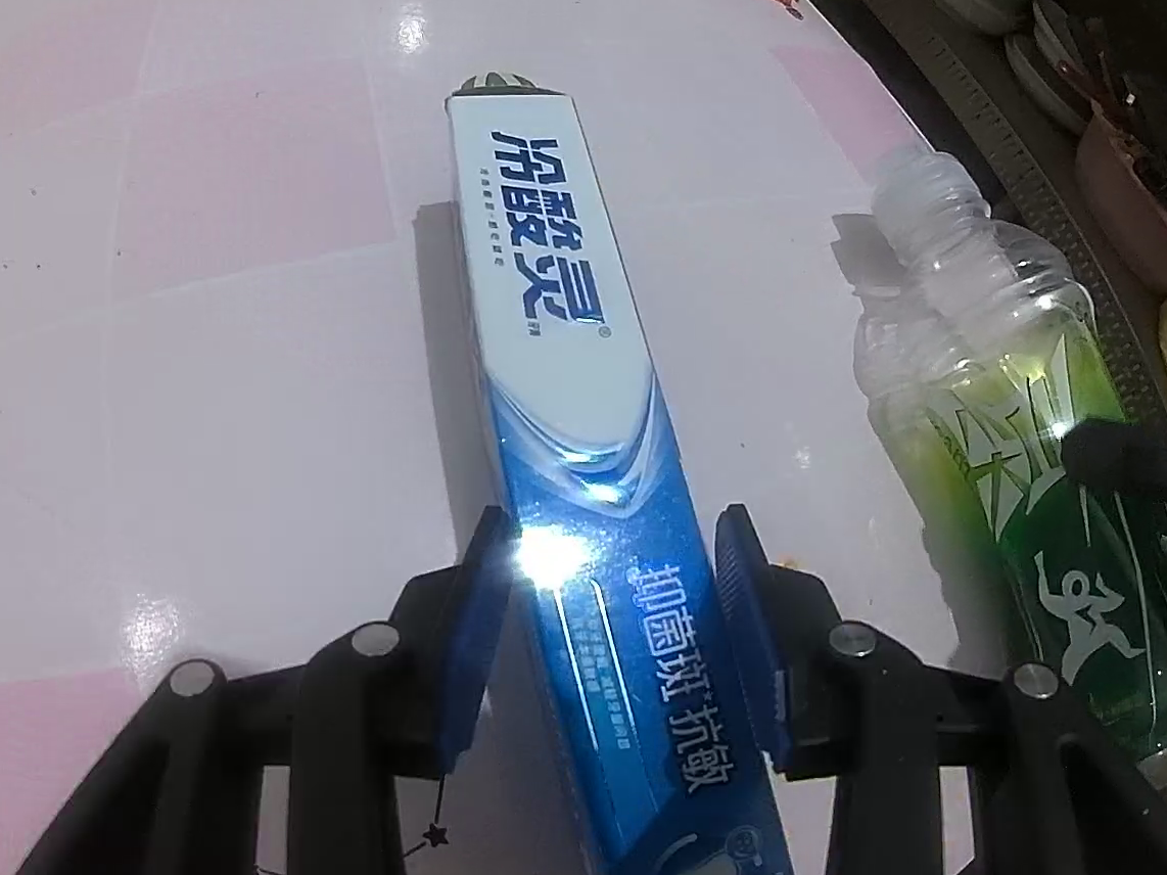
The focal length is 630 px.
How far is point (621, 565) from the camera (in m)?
0.100
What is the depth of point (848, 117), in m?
0.275
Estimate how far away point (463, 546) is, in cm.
14.4
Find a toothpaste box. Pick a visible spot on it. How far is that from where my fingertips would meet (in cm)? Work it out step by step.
Where the fingertips would meet: pixel (617, 532), depth ≈ 13.1 cm
Toothpaste box: pixel (672, 795), depth ≈ 8.4 cm
Forward = object depth - fingertip depth = 8.4 - 13.1 = -4.7 cm
Right of the fingertips ≈ 0.9 cm
Down from the fingertips ≈ 3.4 cm
Total distance = √(forward² + right² + down²) = √((-4.7)² + 0.9² + 3.4²) = 5.9 cm
